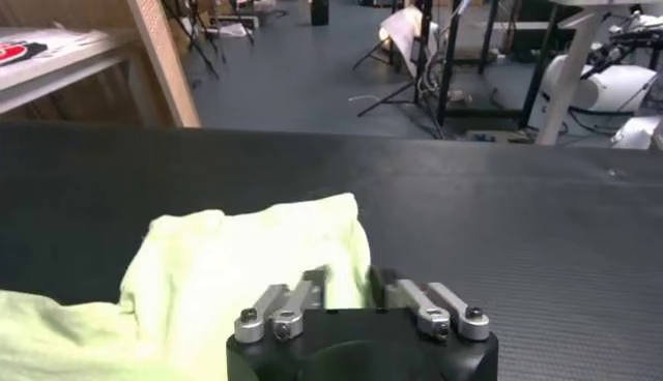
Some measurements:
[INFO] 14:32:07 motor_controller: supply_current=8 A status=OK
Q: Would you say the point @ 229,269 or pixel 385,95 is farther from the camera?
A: Pixel 385,95 is further away.
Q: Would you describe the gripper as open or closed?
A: It is open.
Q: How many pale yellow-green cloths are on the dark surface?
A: One cloth.
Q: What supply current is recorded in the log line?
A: The recorded supply current is 8 A.
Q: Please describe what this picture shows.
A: A black robotic gripper with silver linkages is positioned at a pale yellow-green cloth on a dark surface, with a cluttered room containing stands and equipment in the background.
